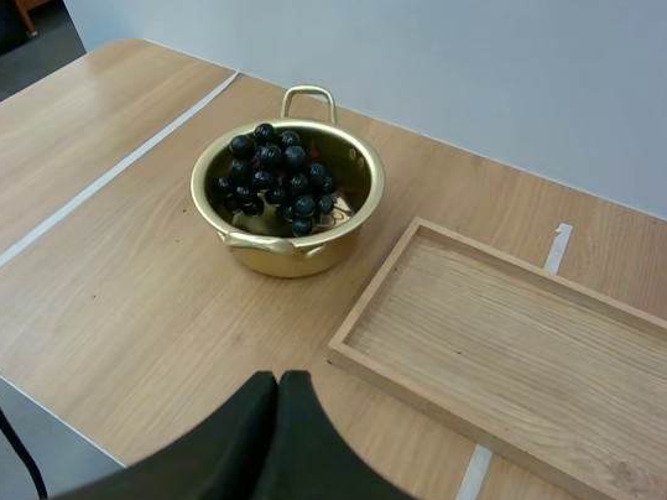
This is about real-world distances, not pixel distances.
1. Please give distance of the spot at (514,51) from the spot at (43,126). Answer in a sentence.
The estimated distance from the spot at (43,126) to the spot at (514,51) is 21.0 inches.
2. I'd like the distance from the camera to the spot at (382,406). Answer in a sentence.
The spot at (382,406) lies at roughly 14.0 inches from the camera.
3. Locate a gold pot with one point.
(287,260)
